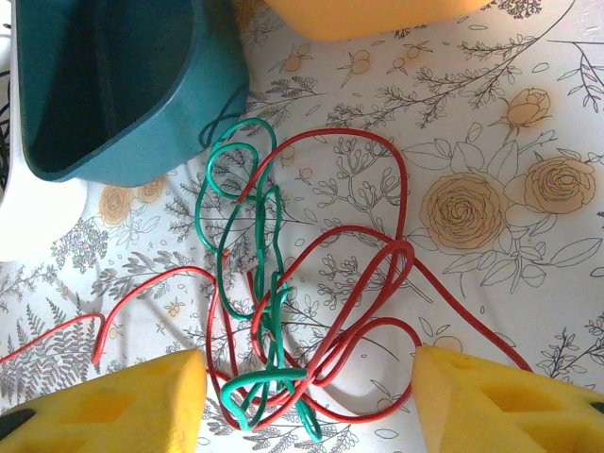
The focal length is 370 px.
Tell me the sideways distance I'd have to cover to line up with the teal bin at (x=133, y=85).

14.2 cm left

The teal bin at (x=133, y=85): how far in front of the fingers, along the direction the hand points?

25.7 cm

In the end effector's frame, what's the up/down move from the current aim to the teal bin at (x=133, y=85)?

4.9 cm up

